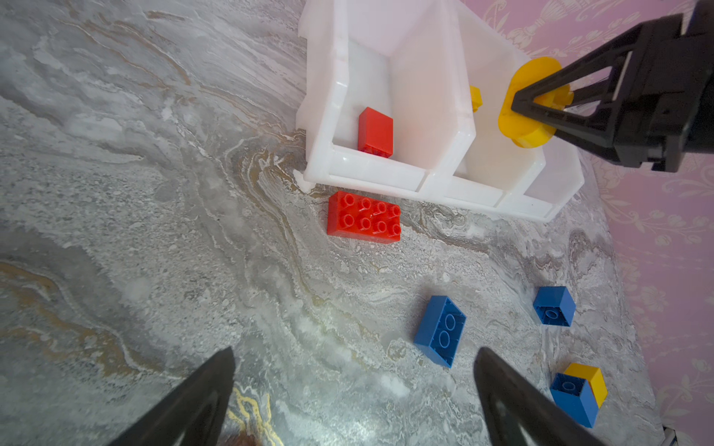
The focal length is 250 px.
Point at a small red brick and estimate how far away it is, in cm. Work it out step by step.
Location: (375, 131)
Edge pixels: (358, 131), (393, 133)
Apparent size = √((393 − 358)² + (133 − 131)²) = 35 px
Physical size ≈ 3.4 cm
Distance from the camera = focal length × physical size ÷ apparent size = 250 × 3.4 ÷ 35 = 24.3 cm
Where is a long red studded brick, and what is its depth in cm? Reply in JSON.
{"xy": [363, 218], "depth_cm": 20.5}
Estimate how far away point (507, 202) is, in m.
0.287
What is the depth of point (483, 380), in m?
0.088
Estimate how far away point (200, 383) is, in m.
0.075
